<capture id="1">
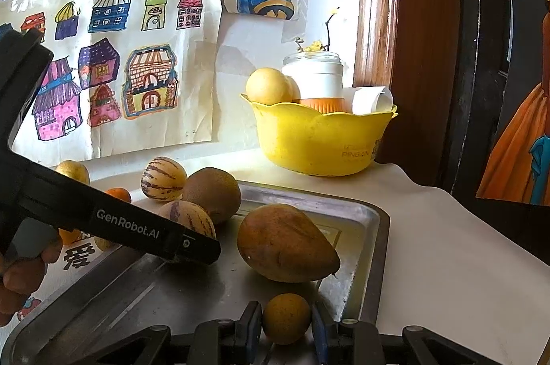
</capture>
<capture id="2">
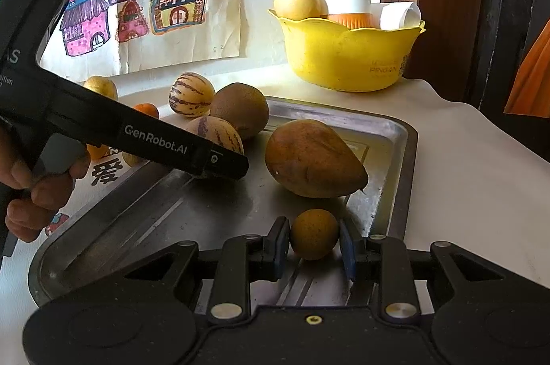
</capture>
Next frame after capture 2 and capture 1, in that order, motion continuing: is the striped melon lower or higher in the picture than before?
Lower

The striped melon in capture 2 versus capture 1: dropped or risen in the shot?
Risen

